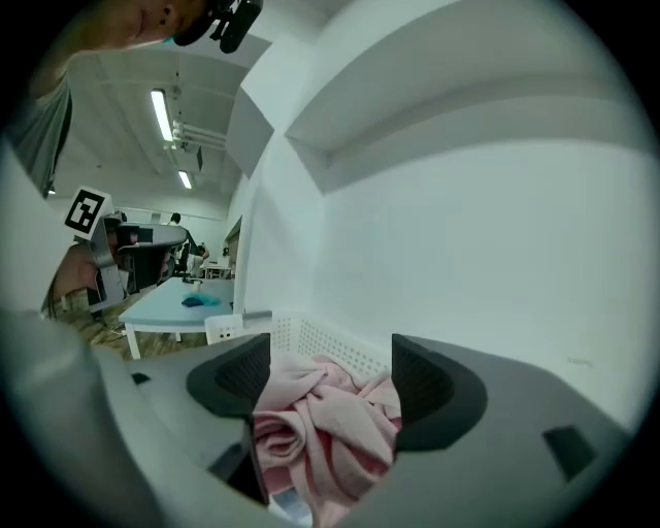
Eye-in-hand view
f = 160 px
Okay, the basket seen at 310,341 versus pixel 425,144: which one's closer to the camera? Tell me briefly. Pixel 425,144, I think.
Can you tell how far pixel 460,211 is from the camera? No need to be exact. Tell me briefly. 0.18m or so.
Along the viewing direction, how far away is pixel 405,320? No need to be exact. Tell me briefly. The camera is 0.24m from pixel 405,320.
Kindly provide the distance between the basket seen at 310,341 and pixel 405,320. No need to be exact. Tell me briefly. Around 0.25m, point to point.
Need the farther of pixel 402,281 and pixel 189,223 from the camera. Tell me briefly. Looks like pixel 189,223.
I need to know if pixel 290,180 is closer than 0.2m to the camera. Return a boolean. False
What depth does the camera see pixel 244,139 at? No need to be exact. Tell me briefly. Approximately 0.45m.
